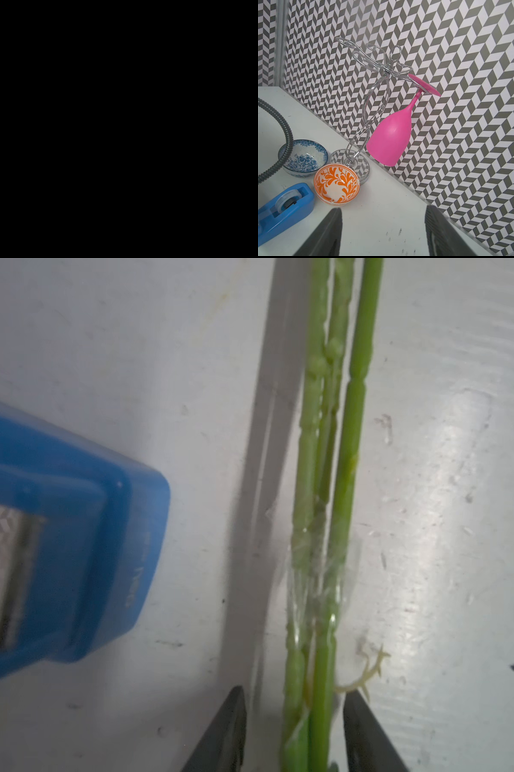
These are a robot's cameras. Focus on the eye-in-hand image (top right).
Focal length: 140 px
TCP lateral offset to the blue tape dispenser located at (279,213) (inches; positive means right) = -7.5
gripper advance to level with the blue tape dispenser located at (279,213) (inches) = 4.9
